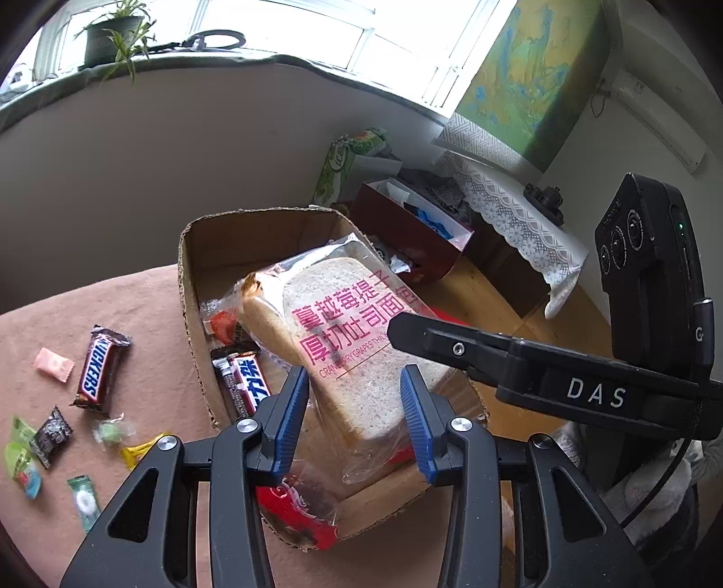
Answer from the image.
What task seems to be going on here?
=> Sorting packaged snacks with a box
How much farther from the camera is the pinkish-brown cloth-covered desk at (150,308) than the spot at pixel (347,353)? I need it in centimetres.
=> 8.2 centimetres
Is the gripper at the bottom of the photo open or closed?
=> The gripper is open, with a gap between its two fingers.
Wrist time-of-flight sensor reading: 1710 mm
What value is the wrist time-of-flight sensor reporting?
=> The wrist time-of-flight sensor is reporting 1710 mm.
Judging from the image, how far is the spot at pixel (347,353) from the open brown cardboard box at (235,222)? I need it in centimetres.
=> 18.3 centimetres
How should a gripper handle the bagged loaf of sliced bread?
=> Grip it gently and evenly so the soft slices aren't crushed and the bag doesn't tear.
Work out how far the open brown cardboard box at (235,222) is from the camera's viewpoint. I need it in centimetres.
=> 23.4 centimetres
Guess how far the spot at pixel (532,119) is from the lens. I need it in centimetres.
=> 101.3 centimetres
